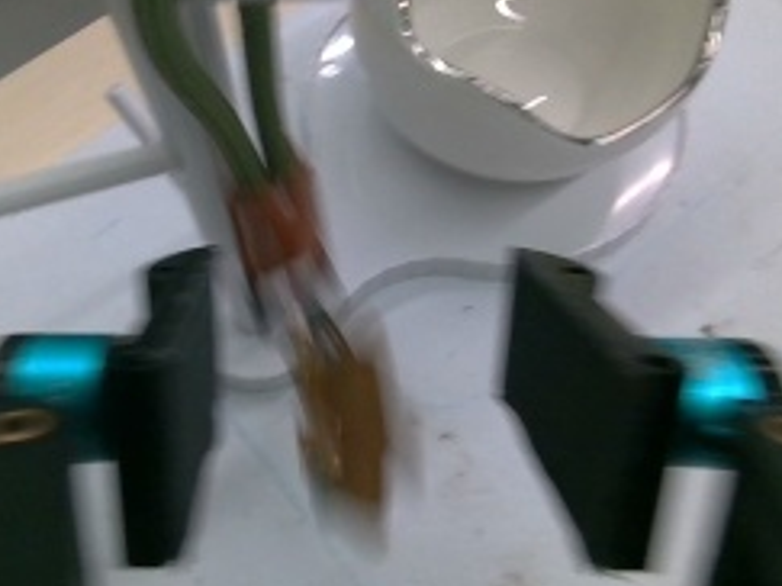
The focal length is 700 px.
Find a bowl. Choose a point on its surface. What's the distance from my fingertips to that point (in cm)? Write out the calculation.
Where the fingertips would meet: pixel (356, 316), depth ≈ 11.4 cm
Bowl: pixel (539, 4), depth ≈ 30.0 cm
Ahead = object depth - fingertip depth = 30.0 - 11.4 = 18.6 cm
Right of the fingertips ≈ 9.5 cm
Down from the fingertips ≈ -12.2 cm
Total distance = √(ahead² + right² + down²) = √(18.6² + 9.5² + (-12.2)²) = 24.2 cm
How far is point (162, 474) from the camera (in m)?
0.079
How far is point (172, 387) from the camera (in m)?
0.078
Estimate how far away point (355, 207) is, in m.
0.297
